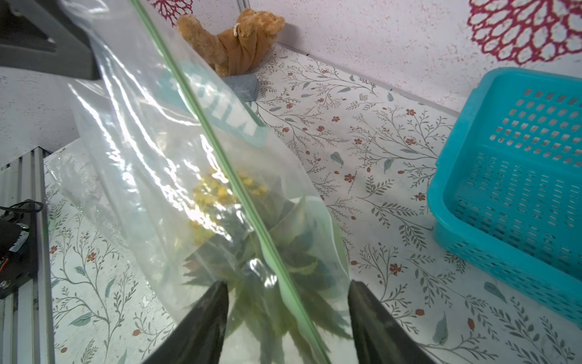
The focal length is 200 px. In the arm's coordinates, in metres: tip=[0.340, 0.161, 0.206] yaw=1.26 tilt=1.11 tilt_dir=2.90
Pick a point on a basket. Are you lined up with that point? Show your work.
Basket: at (506, 188)
Where the gripper would land if lowered straight down: (313, 323)
Gap right in the image ≈ 0.294 m
Gap up in the image ≈ 0.152 m
Image right, in the arm's axes = (cos(yaw), sin(yaw)) = (cos(1.26), sin(1.26)) = (0.306, 0.952)
Image up, in the arm's axes = (-sin(yaw), cos(yaw)) = (-0.952, 0.306)
Move = gap right × image right + gap up × image up = 0.294 × (0.306, 0.952) + 0.152 × (-0.952, 0.306) = (-0.055, 0.326) m
Goal = tip + move = (0.340, 0.161) + (-0.055, 0.326) = (0.285, 0.487) m
Length of the move = √((-0.055)² + 0.326²) = 0.331 m
Lined up (within 0.02 m)? 0.331 ≥ 0.02, so no
